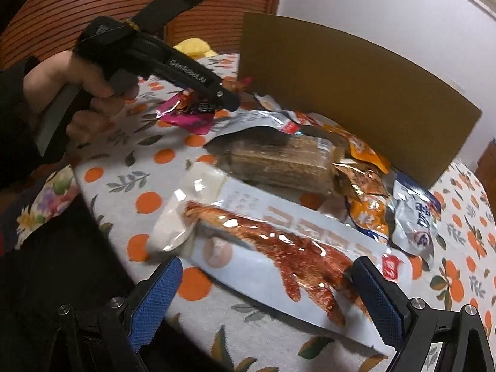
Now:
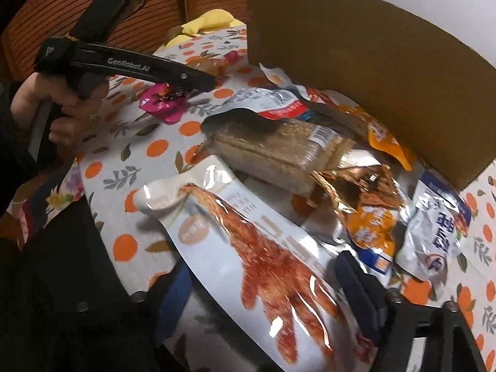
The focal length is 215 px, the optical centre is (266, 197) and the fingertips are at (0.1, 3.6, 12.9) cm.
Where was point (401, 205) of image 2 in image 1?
[388, 196]
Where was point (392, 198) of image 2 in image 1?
[382, 189]
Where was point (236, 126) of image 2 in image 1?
[251, 142]
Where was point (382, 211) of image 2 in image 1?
[375, 200]
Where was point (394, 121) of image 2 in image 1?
[369, 137]
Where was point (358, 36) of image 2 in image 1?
[341, 67]
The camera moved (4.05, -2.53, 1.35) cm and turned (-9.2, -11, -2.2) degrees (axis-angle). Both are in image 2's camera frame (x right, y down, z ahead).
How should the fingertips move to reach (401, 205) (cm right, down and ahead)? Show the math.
Same point in image 1: (388, 196)
Lens distortion: large, but it has little effect on this depth
Without the rotation = (388, 196) rotated by (9.2, 11, 2.2) degrees = (453, 165)
Parallax in x = 453 - 401 = 52 px
Pixels from centre = 453 - 266 = 187 px
Depth = (focal length × move right - pixels from centre × move ahead) / parallax = (215 × 4.05 - 187 × 1.35) / 52 = (870.75 - 252.45) / 52 = 618.3 / 52 = 11.9 cm
Right of the camera ≈ 8.7 cm
Down from the camera ≈ 0.5 cm
Offset = (right, down, depth) - fingertips = (8.7, 0.5, 11.9) - (0.1, 3.6, 12.9) = (8.6, -3.1, -1.0) cm
Would closing now pinch that exact spot? no
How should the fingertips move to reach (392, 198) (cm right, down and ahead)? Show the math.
Same point in image 1: (382, 189)
Lens distortion: large, but it has little effect on this depth
Without the rotation = (382, 189) rotated by (9.2, 11, 2.2) degrees = (446, 156)
Parallax in x = 446 - 392 = 54 px
Pixels from centre = 446 - 266 = 180 px
Depth = (focal length × move right - pixels from centre × move ahead) / parallax = (215 × 4.05 - 180 × 1.35) / 54 = (870.75 - 243) / 54 = 627.75 / 54 = 11.6 cm
Right of the camera ≈ 7.8 cm
Down from the camera ≈ 0.1 cm
Offset = (right, down, depth) - fingertips = (7.8, 0.1, 11.6) - (0.1, 3.6, 12.9) = (7.7, -3.5, -1.3) cm
Would closing now pinch that exact spot? no
